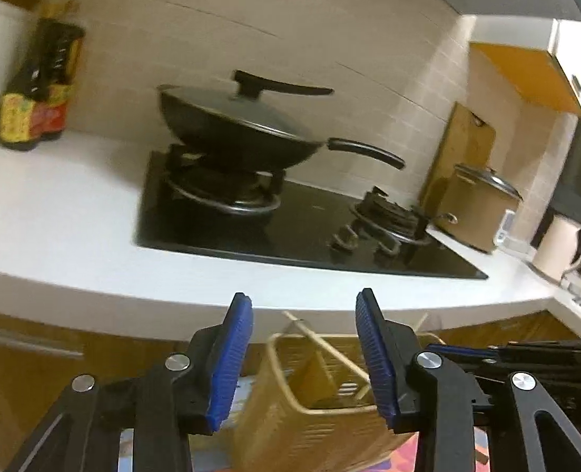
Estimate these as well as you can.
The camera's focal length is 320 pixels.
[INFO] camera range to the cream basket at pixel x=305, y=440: 195 millimeters.
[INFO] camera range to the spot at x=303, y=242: 489 millimeters.
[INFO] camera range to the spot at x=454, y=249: 825 millimeters.
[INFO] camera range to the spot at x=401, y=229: 717 millimeters.
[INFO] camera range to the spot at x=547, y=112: 1053 millimeters.
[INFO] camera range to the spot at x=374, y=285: 443 millimeters.
